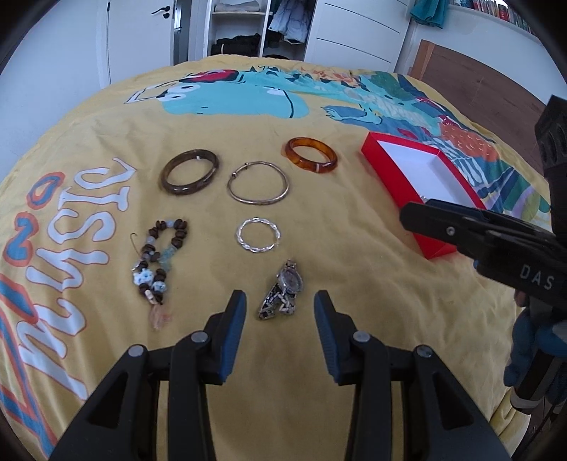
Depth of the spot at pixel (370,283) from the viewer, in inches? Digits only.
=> 7.1
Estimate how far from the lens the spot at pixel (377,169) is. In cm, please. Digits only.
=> 28.0
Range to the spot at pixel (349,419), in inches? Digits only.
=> 4.2
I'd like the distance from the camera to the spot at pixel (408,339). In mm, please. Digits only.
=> 149
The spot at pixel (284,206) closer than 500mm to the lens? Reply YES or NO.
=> YES
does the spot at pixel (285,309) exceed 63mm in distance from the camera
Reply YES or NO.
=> YES
